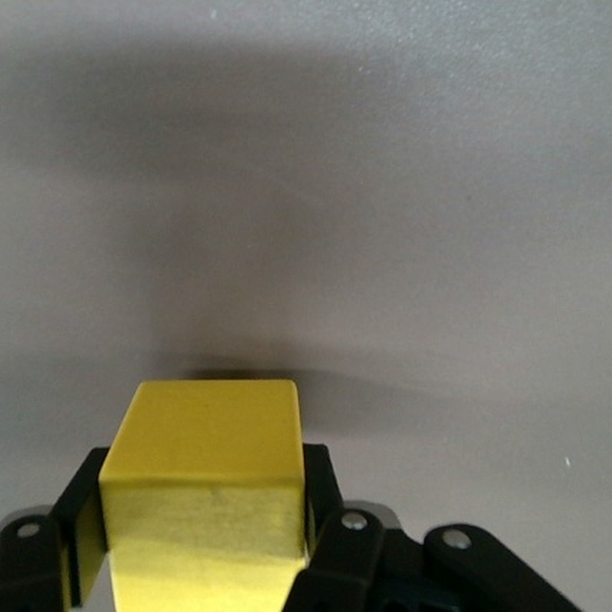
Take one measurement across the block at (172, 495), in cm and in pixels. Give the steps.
Real size: about 4.7 cm
Endpoints: (102, 495), (303, 495)
Apparent size = 303 - 102 = 201 px
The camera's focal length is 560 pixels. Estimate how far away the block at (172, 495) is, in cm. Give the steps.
Depth = focal length * real size / apparent size = 560 * 4.7 / 201 = 13.1 cm
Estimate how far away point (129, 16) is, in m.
0.15
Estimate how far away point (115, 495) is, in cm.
12.8
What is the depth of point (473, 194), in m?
0.16
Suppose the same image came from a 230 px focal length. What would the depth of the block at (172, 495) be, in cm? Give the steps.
Depth = focal length * real size / apparent size = 230 * 4.7 / 201 = 5.4 cm
